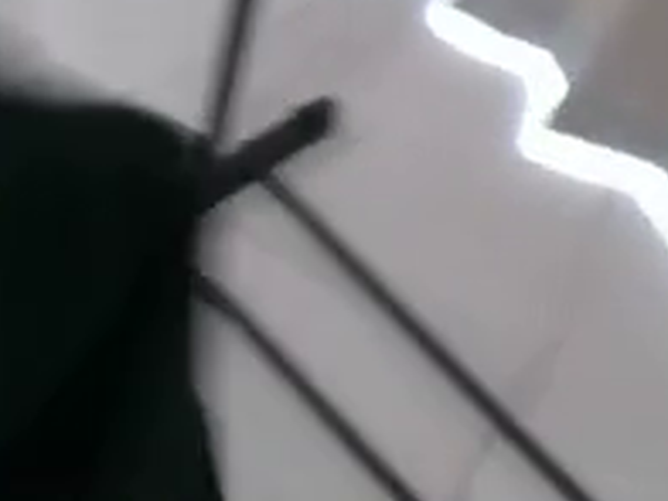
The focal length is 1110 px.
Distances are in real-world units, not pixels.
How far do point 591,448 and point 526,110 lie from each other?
0.442m

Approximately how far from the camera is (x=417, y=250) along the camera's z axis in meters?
1.264

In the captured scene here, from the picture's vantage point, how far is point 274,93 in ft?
4.366

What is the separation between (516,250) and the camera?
1.292 metres

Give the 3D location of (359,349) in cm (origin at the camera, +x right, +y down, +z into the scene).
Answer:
(2.8, 10.4, 118.7)

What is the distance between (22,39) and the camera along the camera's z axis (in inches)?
50.67

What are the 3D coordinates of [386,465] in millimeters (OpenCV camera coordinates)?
(54, 218, 1129)

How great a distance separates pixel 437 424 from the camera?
1.164 meters

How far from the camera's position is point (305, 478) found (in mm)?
1099

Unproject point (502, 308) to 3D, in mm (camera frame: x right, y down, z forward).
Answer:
(192, 64, 1253)

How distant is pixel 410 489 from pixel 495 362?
0.596 ft

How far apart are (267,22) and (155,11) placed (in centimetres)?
14.0

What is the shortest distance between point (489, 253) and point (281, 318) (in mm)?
265

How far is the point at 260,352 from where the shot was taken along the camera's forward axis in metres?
1.156

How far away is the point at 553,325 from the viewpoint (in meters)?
1.254

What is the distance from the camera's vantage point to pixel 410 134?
1.341m

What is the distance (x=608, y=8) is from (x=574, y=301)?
1.111 feet

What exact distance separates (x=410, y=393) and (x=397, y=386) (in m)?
0.016
